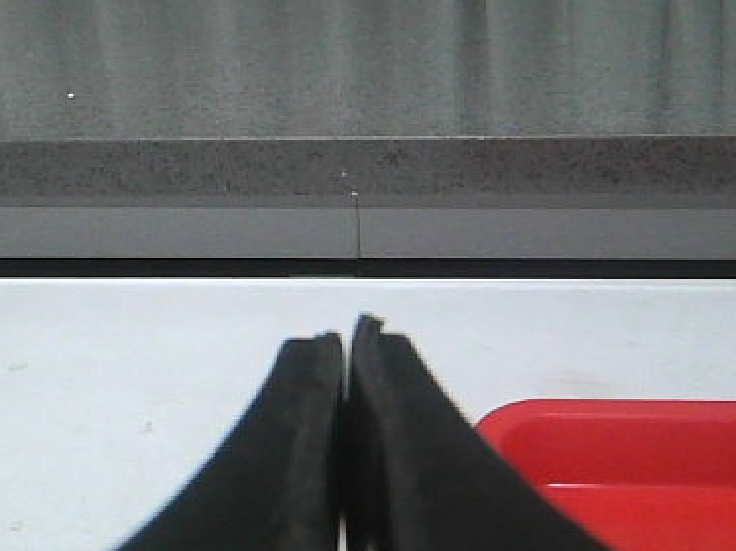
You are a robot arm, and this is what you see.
What distance separates the red tray at (636, 443) from the camera (m)?
It's 0.441m away.
Work out which of pixel (205, 365) and pixel (8, 246) is closer to the camera.
Looks like pixel (205, 365).
how far away is pixel (243, 390) from the camera in this shot
In m, please.
Looks like 0.528m.
what's the real distance the red tray at (636, 443) to pixel (205, 365)
In m, please.
About 0.238m, straight-line.
